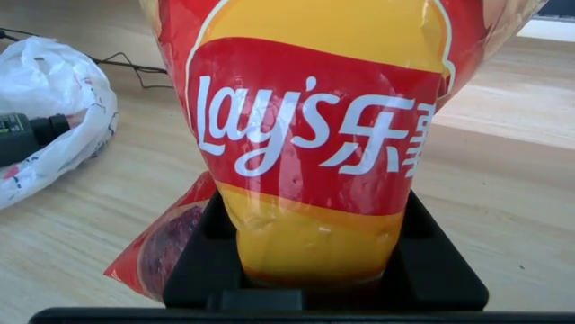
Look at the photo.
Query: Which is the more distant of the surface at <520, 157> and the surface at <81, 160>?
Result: the surface at <520, 157>
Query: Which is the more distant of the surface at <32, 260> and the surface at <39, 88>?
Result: the surface at <39, 88>
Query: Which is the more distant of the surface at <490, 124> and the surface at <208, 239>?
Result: the surface at <490, 124>
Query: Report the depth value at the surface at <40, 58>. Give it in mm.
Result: approx. 409 millimetres
